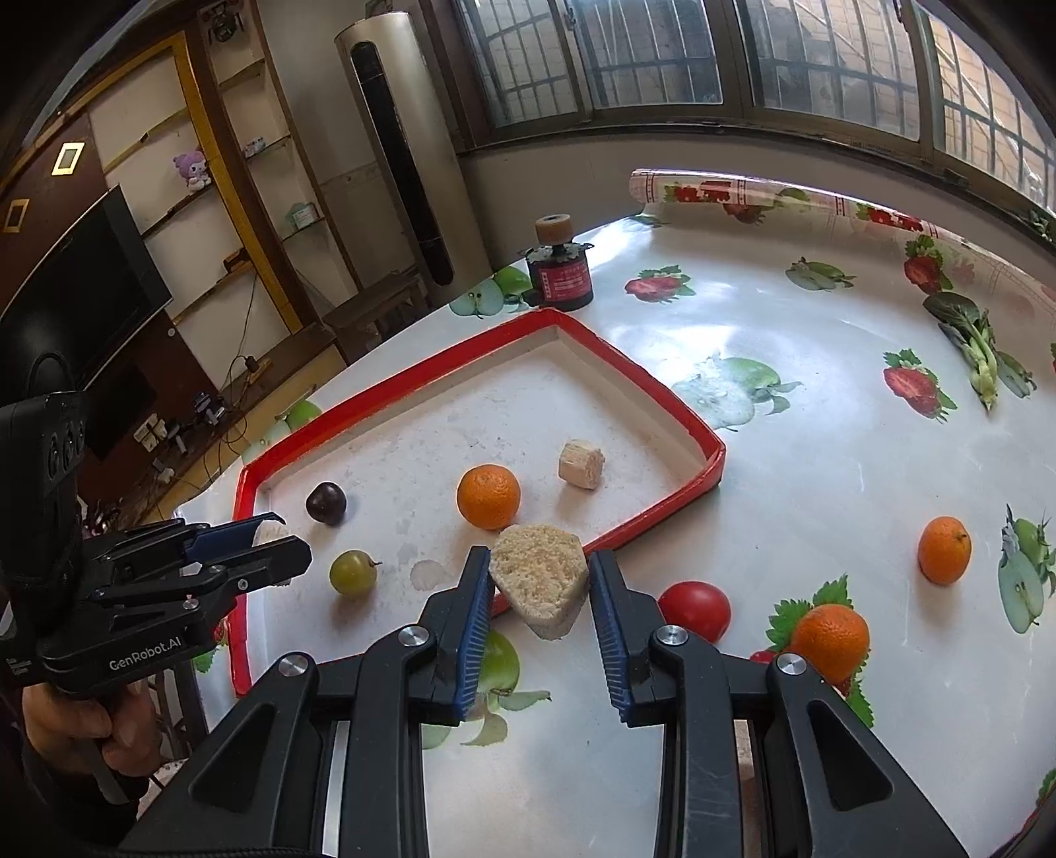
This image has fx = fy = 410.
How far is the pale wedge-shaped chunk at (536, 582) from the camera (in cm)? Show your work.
Actual span ≈ 2.6 cm
Edges: (494, 582), (588, 582)
Apparent span = 588 − 494 = 94 px
Distance from the camera = focal length × actual span ÷ apparent span = 410 × 2.6 ÷ 94 = 11.3 cm
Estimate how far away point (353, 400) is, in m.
0.296
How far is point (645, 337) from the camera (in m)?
0.320
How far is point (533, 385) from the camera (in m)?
0.301
